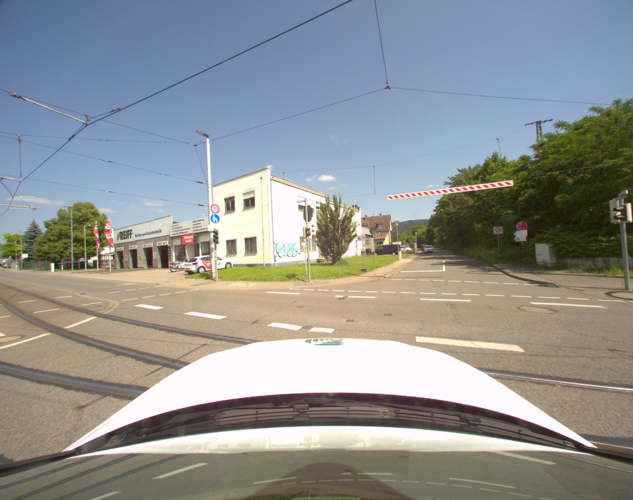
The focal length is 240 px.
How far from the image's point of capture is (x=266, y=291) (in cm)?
1042

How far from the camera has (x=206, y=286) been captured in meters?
12.8

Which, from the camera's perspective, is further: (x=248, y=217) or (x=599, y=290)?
(x=248, y=217)

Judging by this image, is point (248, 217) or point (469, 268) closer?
point (469, 268)

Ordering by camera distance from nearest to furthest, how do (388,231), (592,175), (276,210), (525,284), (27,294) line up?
(525,284), (27,294), (592,175), (276,210), (388,231)

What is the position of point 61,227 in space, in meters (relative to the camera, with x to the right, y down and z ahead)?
(-44.71, -3.52, 40.79)

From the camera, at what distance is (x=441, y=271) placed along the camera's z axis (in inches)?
593

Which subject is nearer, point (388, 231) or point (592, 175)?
point (592, 175)

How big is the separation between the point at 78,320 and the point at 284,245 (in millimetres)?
16717

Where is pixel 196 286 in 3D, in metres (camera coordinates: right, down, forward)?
(-7.13, 2.13, 13.61)

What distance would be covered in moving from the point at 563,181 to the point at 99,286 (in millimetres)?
29990

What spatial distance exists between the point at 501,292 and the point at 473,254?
66.4 feet

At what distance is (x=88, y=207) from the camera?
146 feet

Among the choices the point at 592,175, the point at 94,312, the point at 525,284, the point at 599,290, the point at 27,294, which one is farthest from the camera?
the point at 592,175

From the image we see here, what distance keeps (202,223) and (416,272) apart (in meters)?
22.2

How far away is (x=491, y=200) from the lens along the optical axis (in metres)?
24.8

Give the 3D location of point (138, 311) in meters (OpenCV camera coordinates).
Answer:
(-5.49, 1.88, 7.13)

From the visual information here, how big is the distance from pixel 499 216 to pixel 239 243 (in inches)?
925

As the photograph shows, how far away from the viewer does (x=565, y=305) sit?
6.21 metres

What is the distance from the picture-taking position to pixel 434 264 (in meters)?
20.3

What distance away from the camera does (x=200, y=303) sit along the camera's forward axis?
8201mm

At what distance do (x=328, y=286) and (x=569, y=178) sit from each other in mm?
16201

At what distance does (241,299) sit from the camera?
875 centimetres
